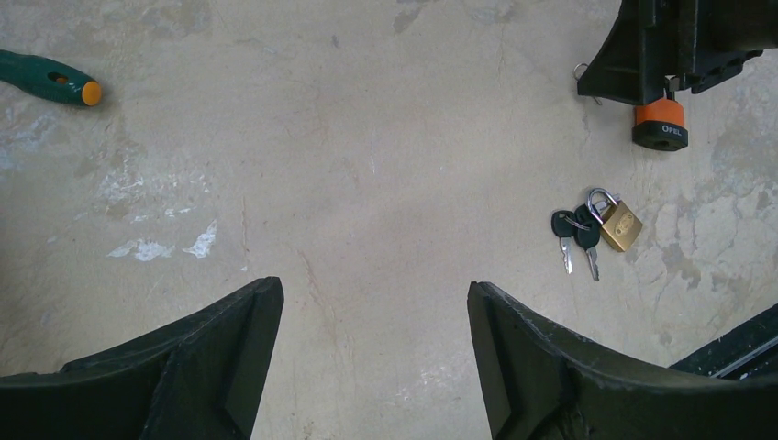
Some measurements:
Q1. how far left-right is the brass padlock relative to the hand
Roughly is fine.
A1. 0.21 m right

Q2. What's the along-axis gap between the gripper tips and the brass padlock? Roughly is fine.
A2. 0.14 m

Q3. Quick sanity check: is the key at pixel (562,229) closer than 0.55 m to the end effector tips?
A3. yep

